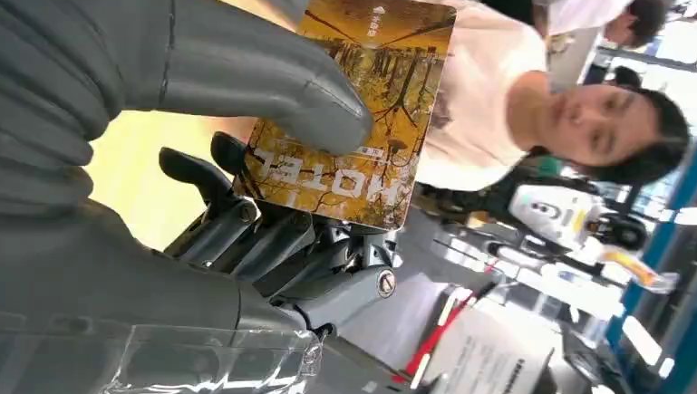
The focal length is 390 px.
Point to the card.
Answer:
[376,59]

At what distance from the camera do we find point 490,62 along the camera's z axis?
2.668 feet

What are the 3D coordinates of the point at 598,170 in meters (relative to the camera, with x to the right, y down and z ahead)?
(0.501, -0.053, 0.763)

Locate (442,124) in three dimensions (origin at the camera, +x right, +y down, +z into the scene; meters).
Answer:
(0.208, -0.160, 0.858)

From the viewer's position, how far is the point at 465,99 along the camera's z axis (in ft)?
2.731

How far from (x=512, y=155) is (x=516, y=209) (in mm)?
1246

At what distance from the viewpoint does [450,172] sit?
0.872 metres

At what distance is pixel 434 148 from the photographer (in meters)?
0.868

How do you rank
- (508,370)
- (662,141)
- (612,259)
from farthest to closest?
(508,370)
(612,259)
(662,141)

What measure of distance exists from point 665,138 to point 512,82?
0.292 m

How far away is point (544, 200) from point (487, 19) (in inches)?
52.79

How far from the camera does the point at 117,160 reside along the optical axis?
38.2 cm

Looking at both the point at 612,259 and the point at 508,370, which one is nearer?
the point at 612,259

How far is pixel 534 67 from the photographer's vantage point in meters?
0.823

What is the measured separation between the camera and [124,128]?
1.234ft

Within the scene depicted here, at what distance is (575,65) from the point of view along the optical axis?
262.1 centimetres

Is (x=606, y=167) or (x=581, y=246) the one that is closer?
(x=606, y=167)

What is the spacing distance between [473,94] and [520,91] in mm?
95
